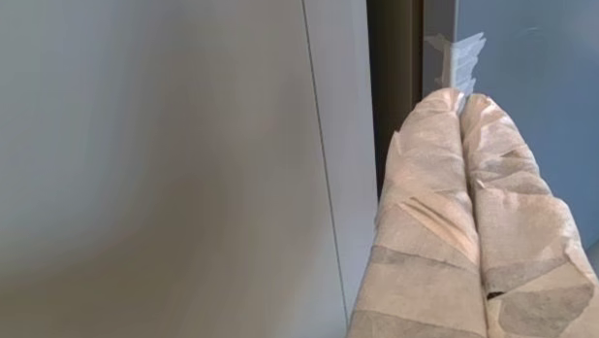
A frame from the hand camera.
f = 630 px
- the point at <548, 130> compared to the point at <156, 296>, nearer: The point at <156, 296>.
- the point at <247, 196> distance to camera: 665mm.
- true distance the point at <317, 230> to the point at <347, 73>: 214mm.
